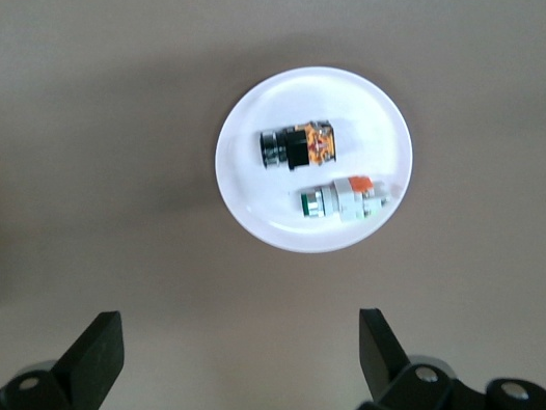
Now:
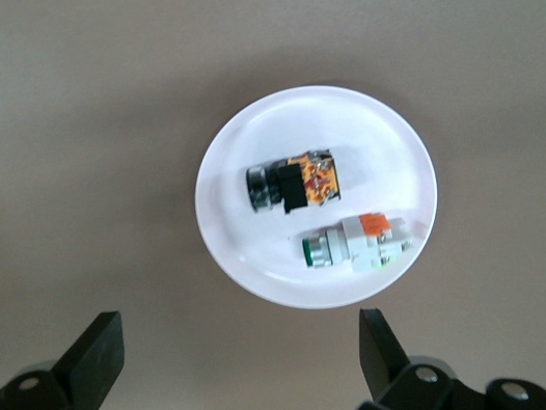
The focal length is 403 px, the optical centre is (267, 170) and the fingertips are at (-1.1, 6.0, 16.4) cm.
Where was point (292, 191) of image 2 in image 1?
[297, 152]
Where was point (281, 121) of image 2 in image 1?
[291, 95]
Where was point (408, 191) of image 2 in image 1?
[389, 159]
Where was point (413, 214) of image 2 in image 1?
[392, 178]
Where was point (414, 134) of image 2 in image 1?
[399, 113]
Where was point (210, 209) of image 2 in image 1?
[226, 164]
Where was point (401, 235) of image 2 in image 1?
[381, 193]
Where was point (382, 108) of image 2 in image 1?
[375, 90]
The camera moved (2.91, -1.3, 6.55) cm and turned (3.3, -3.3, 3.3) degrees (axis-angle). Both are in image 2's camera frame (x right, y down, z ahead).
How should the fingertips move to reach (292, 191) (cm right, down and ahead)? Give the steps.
In image 1: (297, 152)
Lens distortion: small
Corrected for the turn = (297, 152) rotated by (-3.3, 3.3, -3.3) degrees = (320, 173)
Parallax in x = 320 - 292 = 28 px
Pixels from centre = 320 - 267 = 53 px
Depth = (focal length · move right - pixels from centre · move ahead) / parallax = (403 · 2.91 - 53 · 6.55) / 28 = (1172.73 - 347.15) / 28 = 825.58 / 28 = 29.5 cm
Right of the camera = (x - centre x) · depth / focal length = (292 - 267) · 29.5 / 403 = 1.8 cm
Down from the camera = (y - centre y) · depth / focal length = (191 - 170) · 29.5 / 403 = 1.5 cm
From the fingertips = (right, down, depth) - fingertips = (1.8, 1.5, 29.5) - (-1.1, 6.0, 16.4) = (2.9, -4.5, 13.1) cm
Between the fingers? no
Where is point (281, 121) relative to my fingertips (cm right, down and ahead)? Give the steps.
In image 1: (291, 95)
Lens distortion: small
Corrected for the turn = (291, 95) rotated by (-3.3, 3.3, -3.3) degrees = (310, 117)
Parallax in x = 310 - 281 = 29 px
Pixels from centre = 310 - 267 = 43 px
Depth = (focal length · move right - pixels from centre · move ahead) / parallax = (403 · 2.91 - 43 · 6.55) / 29 = (1172.73 - 281.65) / 29 = 891.08 / 29 = 30.7 cm
Right of the camera = (x - centre x) · depth / focal length = (281 - 267) · 30.7 / 403 = 1.1 cm
Down from the camera = (y - centre y) · depth / focal length = (121 - 170) · 30.7 / 403 = -3.7 cm
From the fingertips = (right, down, depth) - fingertips = (1.1, -3.7, 30.7) - (-1.1, 6.0, 16.4) = (2.2, -9.7, 14.3) cm
Between the fingers? no
